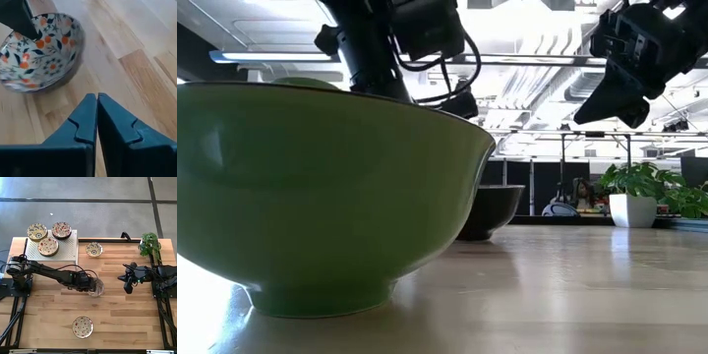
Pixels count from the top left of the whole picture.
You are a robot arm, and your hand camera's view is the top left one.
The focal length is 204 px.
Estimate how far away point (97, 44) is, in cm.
31.3
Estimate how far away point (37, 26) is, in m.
0.289
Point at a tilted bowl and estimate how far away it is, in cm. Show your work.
Position in the image: (41, 51)
Edges: (0, 81), (81, 26)
Span in the image = √((81 - 0)² + (81 - 26)²) = 98 px
Physical span ≈ 12.7 cm
Depth = focal length · physical span / span in the image = 204 · 12.7 / 98 = 26.4 cm
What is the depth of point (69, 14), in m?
0.362
